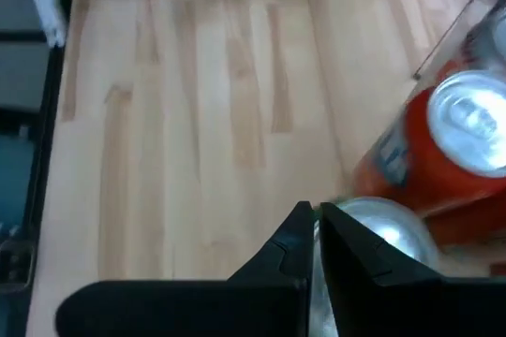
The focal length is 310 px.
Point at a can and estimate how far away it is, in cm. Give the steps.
Location: (451, 153)
Edges: (405, 110), (489, 195)
Span in the image = sqrt((489 - 405)^2 + (195 - 110)^2) = 120 px
Real span: about 5.8 cm
Depth = focal length * real span / span in the image = 310 * 5.8 / 120 = 15.0 cm
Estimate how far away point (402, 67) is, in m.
0.481
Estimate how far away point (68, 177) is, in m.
0.382
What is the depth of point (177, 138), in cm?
41.1
